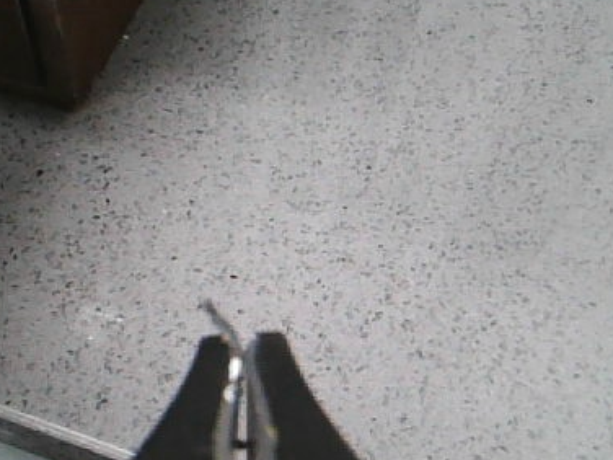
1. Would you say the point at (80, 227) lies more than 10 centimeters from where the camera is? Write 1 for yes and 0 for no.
1
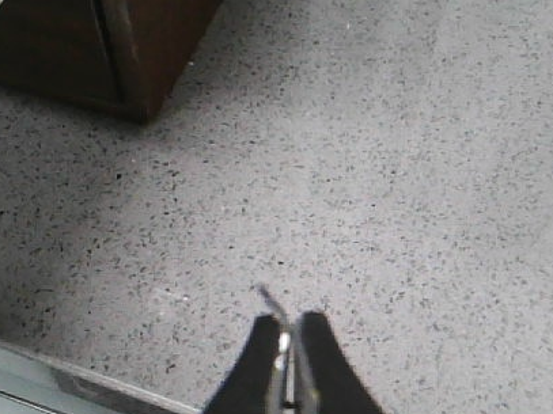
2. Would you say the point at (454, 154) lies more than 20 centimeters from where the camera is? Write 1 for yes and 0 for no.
1
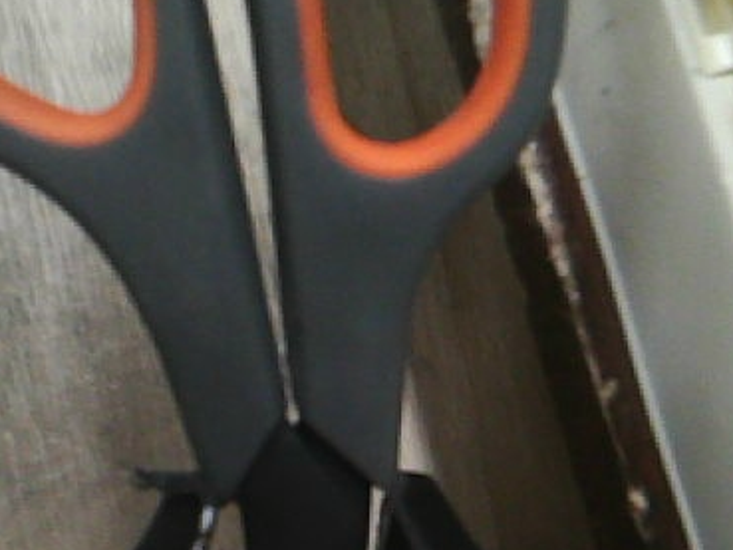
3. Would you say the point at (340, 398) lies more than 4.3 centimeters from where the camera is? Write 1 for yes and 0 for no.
1
